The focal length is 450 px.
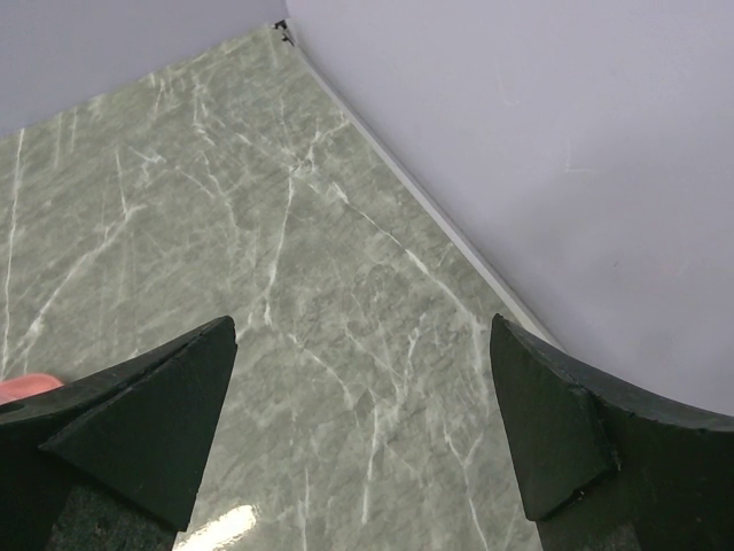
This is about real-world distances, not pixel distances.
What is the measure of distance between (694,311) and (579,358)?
5.80 inches

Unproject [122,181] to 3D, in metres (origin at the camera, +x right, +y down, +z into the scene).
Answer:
(-0.274, -0.098, 0.483)

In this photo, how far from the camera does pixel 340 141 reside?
19.28 inches

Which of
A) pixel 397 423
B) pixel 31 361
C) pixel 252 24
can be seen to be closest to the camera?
pixel 397 423

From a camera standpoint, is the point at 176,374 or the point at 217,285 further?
the point at 217,285

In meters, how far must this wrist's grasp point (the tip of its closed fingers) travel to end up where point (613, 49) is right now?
0.19

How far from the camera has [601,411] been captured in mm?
76

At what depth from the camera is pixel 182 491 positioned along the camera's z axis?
11.1 centimetres

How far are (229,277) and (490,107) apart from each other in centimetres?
27.0

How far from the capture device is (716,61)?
183 millimetres

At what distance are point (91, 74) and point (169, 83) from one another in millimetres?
87

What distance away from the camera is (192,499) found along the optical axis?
0.12m

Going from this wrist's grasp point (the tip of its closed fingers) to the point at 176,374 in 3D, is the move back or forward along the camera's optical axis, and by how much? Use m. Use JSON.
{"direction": "back", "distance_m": 0.042}

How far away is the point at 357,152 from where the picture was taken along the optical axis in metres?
0.48

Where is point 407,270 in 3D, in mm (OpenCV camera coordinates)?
(29, -2, 413)

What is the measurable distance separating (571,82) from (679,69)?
62mm

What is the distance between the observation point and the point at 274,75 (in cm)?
54.5

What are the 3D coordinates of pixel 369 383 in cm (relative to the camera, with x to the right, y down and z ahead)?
(-0.5, 9.1, 36.8)

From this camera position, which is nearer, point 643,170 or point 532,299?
point 643,170

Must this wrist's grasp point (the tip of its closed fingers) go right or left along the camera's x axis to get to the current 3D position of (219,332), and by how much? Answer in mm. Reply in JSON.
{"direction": "left", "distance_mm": 42}

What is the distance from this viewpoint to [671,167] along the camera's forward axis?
225mm

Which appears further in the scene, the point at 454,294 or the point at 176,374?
the point at 454,294

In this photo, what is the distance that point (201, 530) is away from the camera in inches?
12.87

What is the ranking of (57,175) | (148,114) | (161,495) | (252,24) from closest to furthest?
(161,495) → (57,175) → (148,114) → (252,24)

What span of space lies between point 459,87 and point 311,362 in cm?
25.1

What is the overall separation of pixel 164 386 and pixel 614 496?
92mm

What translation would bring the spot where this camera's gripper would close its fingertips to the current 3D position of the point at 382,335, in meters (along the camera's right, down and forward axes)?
(0.011, 0.035, 0.237)
